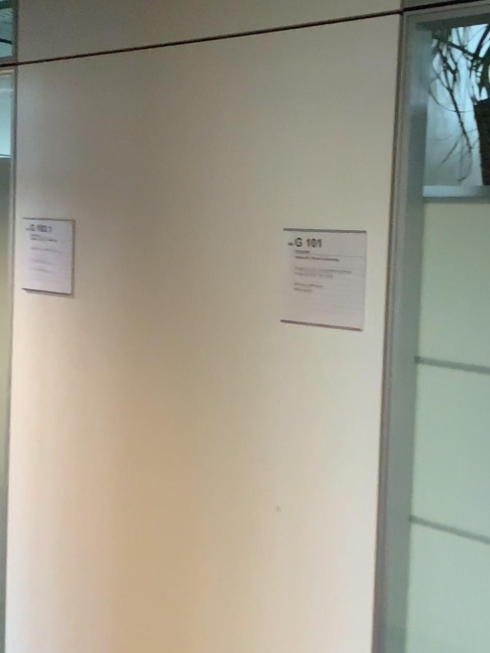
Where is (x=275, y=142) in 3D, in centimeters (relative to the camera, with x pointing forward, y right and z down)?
(184, 7, -42)

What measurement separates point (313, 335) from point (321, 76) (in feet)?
1.86

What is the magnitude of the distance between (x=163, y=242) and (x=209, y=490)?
0.62 metres

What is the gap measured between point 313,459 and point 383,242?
0.51m

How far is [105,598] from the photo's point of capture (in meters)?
2.30

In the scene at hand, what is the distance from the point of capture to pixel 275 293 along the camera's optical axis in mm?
1874

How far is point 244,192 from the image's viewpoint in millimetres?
1904

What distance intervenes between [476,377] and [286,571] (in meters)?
0.62

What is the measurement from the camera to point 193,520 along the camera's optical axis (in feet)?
6.82

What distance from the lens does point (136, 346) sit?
2160mm

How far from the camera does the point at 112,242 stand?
7.17ft

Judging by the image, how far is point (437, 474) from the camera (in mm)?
1797

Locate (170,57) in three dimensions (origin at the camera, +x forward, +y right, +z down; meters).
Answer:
(2.01, -0.19, -0.67)

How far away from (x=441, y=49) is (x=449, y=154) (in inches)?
9.7

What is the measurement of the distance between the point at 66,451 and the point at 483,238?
1315 millimetres

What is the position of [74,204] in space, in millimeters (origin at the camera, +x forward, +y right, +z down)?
(2265, -474, -340)

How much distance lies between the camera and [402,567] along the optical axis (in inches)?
73.1

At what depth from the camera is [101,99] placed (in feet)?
7.12
